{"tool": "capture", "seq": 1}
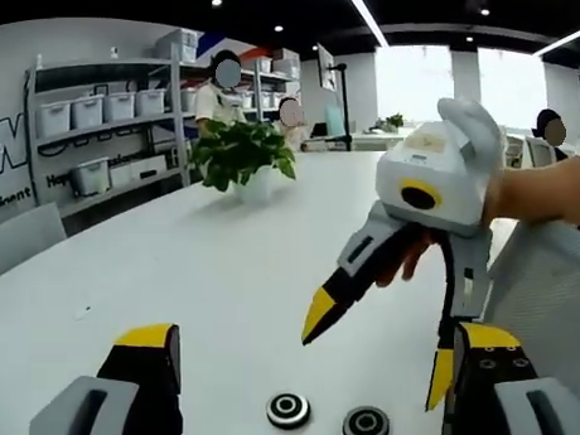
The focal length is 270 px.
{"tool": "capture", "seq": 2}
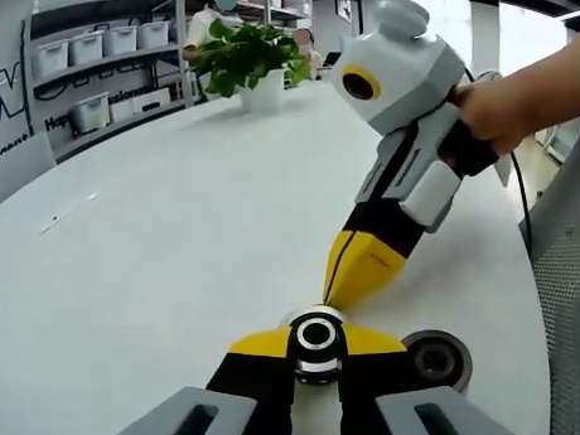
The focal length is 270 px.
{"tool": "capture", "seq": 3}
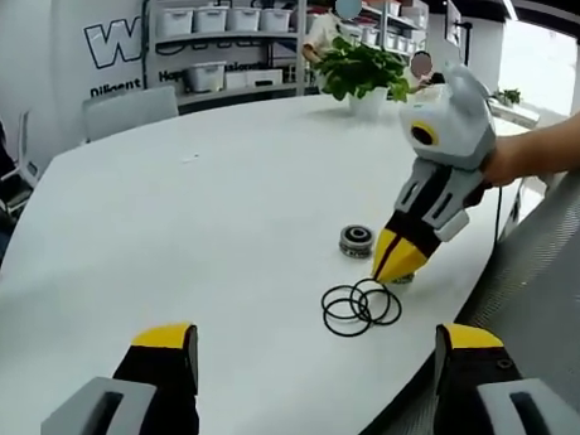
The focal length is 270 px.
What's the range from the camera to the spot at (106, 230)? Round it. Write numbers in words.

thirty-six centimetres

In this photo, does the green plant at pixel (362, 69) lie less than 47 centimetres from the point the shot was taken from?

no

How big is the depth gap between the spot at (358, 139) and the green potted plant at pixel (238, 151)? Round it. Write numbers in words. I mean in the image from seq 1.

two hundred eighty-five centimetres

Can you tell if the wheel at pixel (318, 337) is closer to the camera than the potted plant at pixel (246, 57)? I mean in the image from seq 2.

yes

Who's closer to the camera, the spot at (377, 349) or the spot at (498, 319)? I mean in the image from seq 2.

the spot at (377, 349)

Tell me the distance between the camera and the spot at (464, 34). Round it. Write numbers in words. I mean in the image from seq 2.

three hundred forty-four centimetres

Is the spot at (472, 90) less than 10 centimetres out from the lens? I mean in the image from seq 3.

no

